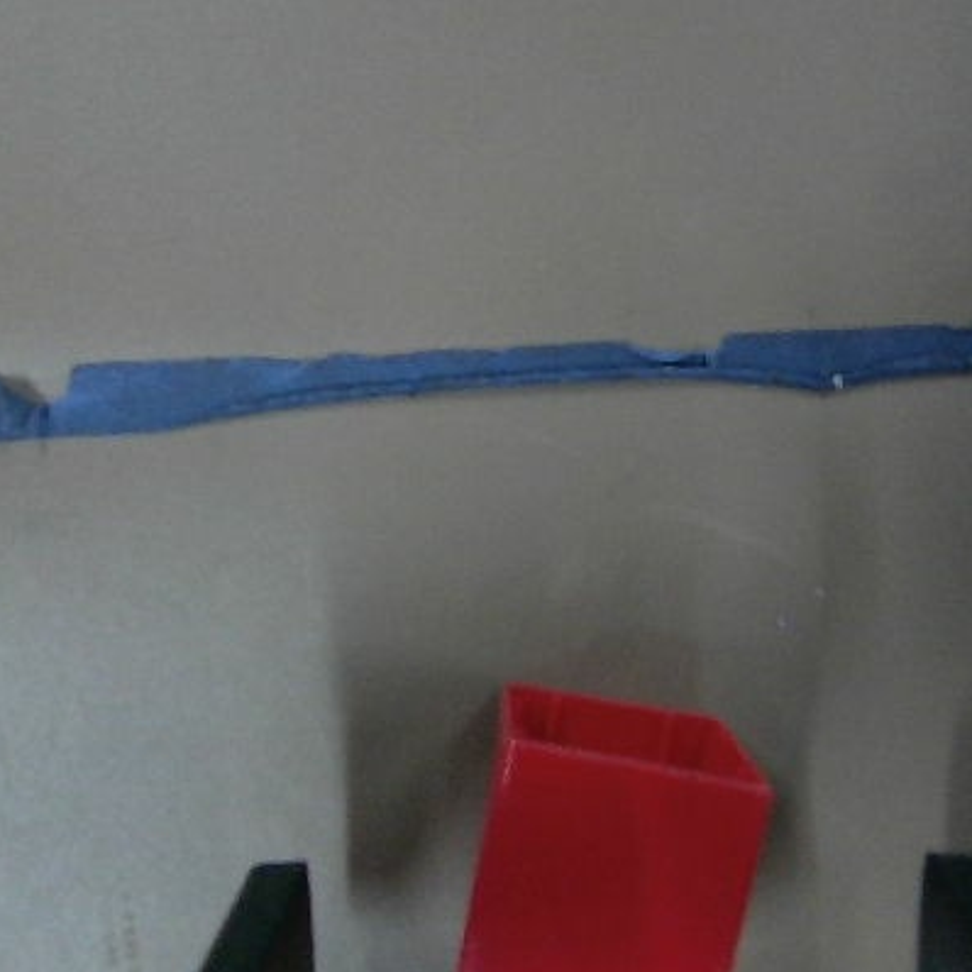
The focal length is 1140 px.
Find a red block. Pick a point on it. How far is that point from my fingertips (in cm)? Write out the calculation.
Where the fingertips would meet: at (611, 895), depth ≈ 16.0 cm
Red block: at (628, 809), depth ≈ 13.0 cm
Ahead = object depth - fingertip depth = 13.0 - 16.0 = -3.0 cm
Right of the fingertips ≈ 0.0 cm
Down from the fingertips ≈ -2.1 cm
Total distance = √(ahead² + right² + down²) = √((-3.0)² + 0.0² + (-2.1)²) = 3.7 cm
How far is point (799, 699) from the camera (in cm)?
16.1
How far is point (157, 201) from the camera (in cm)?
15.6
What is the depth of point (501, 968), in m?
0.131
